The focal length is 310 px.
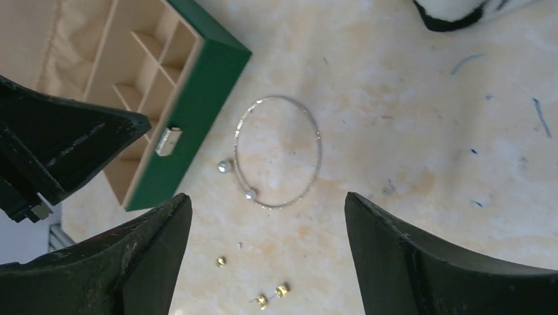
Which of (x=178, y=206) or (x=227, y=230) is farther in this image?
(x=227, y=230)

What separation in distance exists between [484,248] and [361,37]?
0.574 ft

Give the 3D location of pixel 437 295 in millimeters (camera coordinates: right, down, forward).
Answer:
(35, 30, 67)

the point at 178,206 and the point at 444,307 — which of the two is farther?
the point at 178,206

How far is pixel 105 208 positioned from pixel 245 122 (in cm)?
35.4

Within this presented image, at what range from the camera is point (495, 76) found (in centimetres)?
19.2

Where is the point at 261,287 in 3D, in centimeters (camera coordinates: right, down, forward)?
(-1.8, 13.3, 31.2)

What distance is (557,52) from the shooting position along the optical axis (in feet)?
0.574

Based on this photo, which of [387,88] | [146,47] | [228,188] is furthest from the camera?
[146,47]

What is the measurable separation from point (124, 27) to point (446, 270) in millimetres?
429

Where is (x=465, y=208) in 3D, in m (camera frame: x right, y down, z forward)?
(0.124, 0.034, 0.204)

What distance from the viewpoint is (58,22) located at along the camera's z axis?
0.356 meters

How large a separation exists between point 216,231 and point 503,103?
0.955 feet

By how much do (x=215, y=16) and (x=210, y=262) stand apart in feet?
0.927

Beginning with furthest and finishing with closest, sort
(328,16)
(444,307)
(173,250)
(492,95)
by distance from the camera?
(328,16) → (492,95) → (173,250) → (444,307)

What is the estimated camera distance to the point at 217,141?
13.64 inches

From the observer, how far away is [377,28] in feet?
0.774

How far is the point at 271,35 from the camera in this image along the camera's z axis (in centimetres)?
29.7

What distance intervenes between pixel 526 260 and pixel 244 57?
0.275 metres

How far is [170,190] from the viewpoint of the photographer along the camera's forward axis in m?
0.387

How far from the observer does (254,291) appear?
0.320 metres

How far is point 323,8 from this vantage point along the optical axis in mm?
263

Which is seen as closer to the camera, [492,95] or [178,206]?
[178,206]
